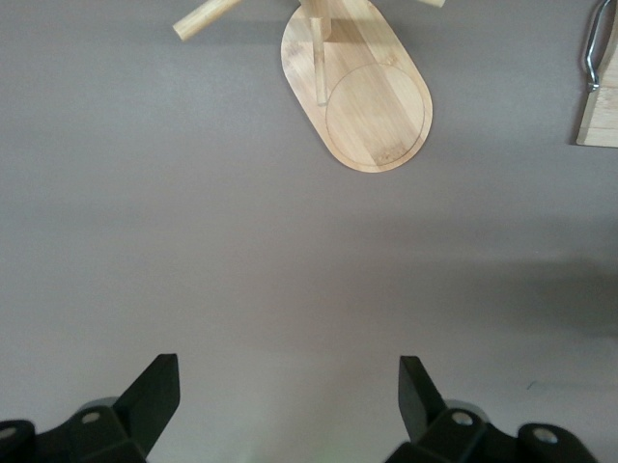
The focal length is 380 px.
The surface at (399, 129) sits 45.9 cm from the camera.
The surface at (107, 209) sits 52.3 cm from the camera.
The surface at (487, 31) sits 43.0 cm from the camera.
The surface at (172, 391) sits 14.6 cm from the camera.
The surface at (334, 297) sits 54.5 cm from the camera.
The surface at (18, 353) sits 60.9 cm from the camera.
